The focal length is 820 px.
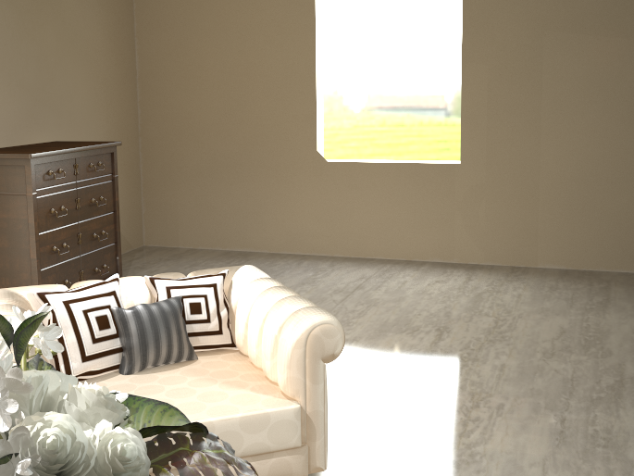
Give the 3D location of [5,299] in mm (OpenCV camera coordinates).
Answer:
(-828, 164, 2132)

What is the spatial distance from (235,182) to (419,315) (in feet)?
6.28

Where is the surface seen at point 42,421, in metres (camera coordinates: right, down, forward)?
(-0.34, 0.23, 0.99)

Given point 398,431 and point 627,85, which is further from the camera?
point 627,85

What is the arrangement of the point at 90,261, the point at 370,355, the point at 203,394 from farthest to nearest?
the point at 90,261 > the point at 370,355 > the point at 203,394

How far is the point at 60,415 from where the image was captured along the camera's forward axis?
1.00 meters

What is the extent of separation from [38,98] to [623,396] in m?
3.27

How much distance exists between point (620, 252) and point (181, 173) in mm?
2775

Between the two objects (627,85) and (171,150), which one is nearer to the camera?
(627,85)

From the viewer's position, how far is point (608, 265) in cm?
484

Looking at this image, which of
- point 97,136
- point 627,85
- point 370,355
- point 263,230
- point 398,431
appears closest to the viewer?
point 398,431

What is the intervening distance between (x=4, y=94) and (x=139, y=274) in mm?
1308

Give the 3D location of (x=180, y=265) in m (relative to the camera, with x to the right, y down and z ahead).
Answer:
(-0.85, 0.17, 5.06)

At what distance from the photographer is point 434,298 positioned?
4260 millimetres

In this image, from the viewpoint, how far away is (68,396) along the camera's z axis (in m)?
1.08

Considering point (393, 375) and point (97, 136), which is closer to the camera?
point (393, 375)

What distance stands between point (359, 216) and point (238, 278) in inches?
112

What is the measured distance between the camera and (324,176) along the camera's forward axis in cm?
522

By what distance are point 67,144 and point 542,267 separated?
2818mm

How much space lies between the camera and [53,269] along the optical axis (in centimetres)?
391

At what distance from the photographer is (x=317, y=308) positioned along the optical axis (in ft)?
6.65

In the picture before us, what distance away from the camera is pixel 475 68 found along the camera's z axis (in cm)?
484

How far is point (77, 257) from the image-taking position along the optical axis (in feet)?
13.5
